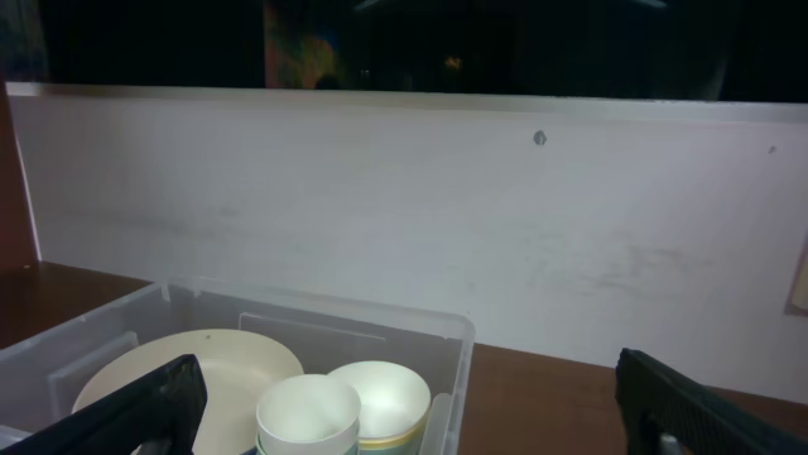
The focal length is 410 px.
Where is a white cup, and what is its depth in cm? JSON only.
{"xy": [309, 406], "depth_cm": 32.2}
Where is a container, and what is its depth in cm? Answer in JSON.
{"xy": [337, 333], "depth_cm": 49.5}
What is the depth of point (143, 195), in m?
0.809
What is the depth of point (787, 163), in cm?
51.4
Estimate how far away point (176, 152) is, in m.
0.772
